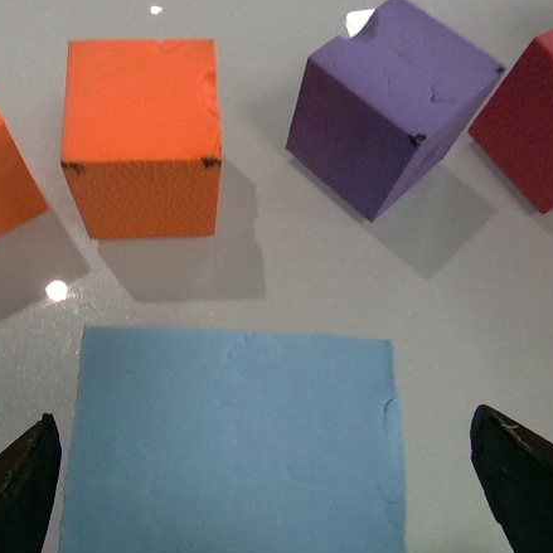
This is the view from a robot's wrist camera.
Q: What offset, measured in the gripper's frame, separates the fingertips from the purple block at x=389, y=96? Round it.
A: 0.06 m to the right, 0.04 m up, 0.14 m forward
